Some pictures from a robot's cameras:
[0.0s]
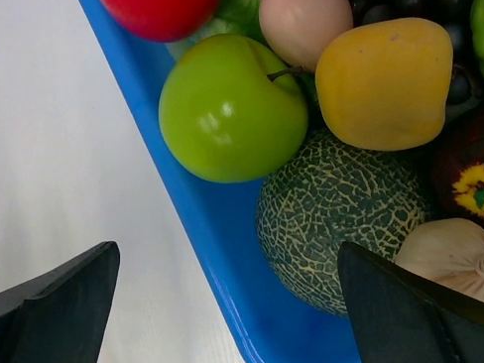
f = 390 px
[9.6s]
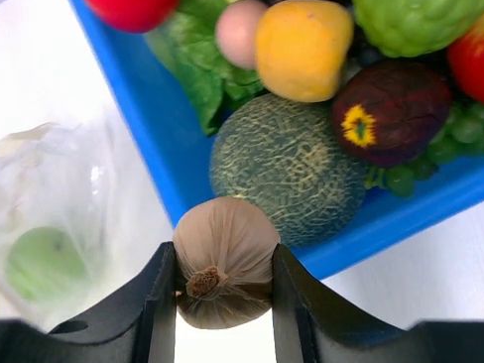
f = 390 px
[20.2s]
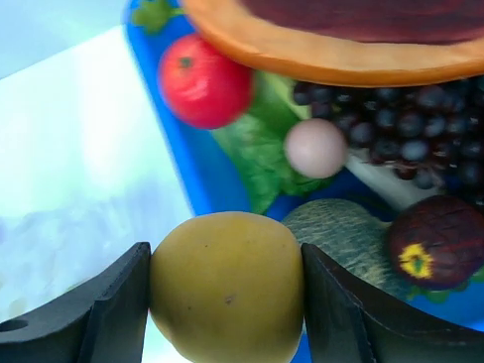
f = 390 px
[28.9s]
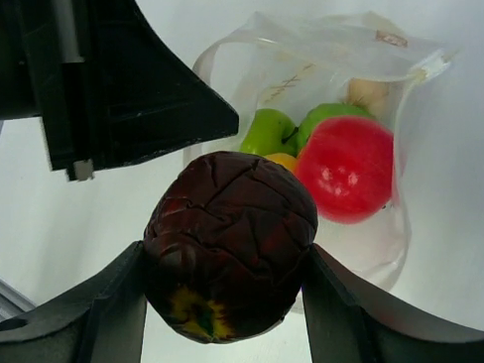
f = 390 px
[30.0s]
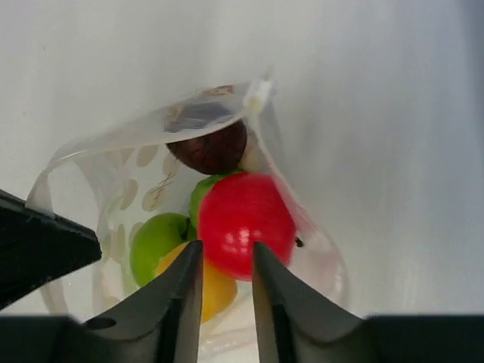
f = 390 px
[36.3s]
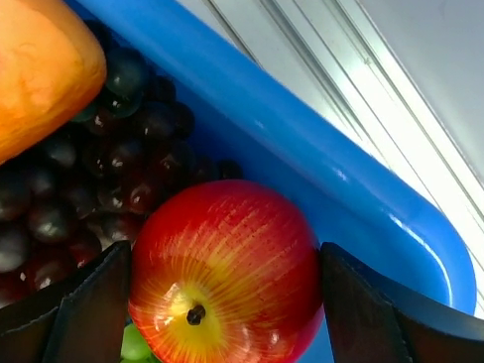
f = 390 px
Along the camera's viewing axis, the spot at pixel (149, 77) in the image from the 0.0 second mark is 25.2 centimeters out.
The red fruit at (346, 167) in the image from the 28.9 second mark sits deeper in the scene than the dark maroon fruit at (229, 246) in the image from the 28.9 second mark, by 16.2 centimeters.
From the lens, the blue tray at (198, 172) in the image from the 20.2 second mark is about 33.4 centimeters away.
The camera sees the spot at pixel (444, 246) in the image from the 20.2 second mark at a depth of 24.3 centimeters.
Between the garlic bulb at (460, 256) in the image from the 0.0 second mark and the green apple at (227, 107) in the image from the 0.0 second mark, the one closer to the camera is the garlic bulb.
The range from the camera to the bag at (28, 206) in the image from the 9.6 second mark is 49.0 centimeters.
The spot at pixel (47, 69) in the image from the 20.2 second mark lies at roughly 57.5 centimeters from the camera.
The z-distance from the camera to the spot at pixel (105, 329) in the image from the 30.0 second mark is 6.9 centimeters.
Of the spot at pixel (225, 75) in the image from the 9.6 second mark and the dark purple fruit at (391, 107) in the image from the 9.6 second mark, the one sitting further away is the spot at pixel (225, 75) in the image from the 9.6 second mark.
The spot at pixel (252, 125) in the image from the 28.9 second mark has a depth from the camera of 39.2 centimeters.
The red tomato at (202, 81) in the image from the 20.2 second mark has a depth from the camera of 30.3 centimeters.
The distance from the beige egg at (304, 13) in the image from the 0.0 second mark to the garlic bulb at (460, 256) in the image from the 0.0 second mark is 13.5 centimeters.
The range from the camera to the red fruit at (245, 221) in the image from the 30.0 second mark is 25.9 centimeters.
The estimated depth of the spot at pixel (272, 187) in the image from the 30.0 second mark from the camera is 27.5 centimeters.
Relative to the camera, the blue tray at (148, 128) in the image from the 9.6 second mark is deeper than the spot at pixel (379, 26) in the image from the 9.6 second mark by 7.5 centimeters.
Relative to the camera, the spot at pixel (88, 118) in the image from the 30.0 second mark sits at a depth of 47.6 centimeters.
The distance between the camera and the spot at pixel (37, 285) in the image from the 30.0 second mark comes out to 17.1 centimeters.
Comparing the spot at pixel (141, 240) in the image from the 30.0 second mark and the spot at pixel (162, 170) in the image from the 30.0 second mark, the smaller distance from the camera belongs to the spot at pixel (141, 240) in the image from the 30.0 second mark.
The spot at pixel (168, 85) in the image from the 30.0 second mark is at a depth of 44.6 centimeters.
